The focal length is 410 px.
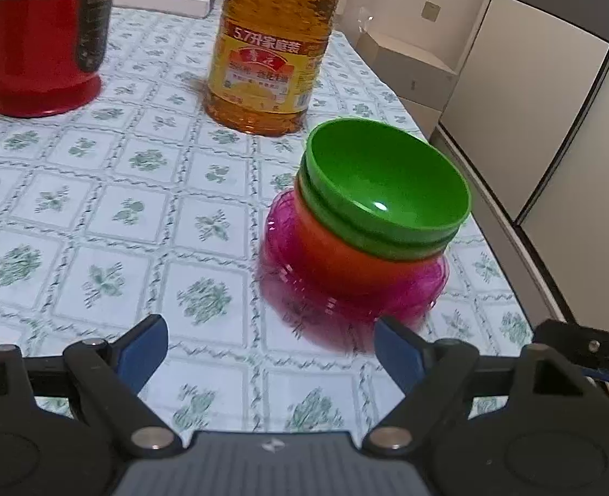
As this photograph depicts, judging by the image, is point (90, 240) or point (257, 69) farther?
point (257, 69)

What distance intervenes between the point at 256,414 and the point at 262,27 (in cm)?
47.4

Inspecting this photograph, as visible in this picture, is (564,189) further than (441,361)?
Yes

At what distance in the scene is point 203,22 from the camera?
0.980 m

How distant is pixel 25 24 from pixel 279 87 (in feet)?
1.218

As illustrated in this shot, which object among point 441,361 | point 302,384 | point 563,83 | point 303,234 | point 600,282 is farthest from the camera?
point 563,83

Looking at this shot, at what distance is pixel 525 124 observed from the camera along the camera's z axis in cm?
145.6

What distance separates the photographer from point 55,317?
0.275 metres

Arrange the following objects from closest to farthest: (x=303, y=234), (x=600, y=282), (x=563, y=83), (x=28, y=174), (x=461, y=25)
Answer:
(x=303, y=234) < (x=28, y=174) < (x=600, y=282) < (x=563, y=83) < (x=461, y=25)

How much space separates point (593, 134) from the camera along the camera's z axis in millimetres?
1118

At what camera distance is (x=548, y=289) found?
1.260 metres

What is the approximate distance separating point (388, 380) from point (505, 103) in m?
1.674

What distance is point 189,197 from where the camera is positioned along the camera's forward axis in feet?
1.423

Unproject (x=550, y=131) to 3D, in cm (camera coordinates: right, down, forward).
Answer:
(95.9, -42.7, 131.6)

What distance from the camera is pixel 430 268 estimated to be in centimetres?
38.4

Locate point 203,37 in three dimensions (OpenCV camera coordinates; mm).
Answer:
(-239, -509, 870)

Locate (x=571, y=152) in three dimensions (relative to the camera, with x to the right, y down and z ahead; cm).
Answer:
(98.6, -32.6, 122.4)

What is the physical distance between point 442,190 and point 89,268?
330 millimetres

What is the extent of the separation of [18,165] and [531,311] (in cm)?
151.4

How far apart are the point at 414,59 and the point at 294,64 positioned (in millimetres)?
1303

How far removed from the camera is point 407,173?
393 mm

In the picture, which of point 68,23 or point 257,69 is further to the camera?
point 257,69

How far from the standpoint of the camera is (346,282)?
33.1 centimetres
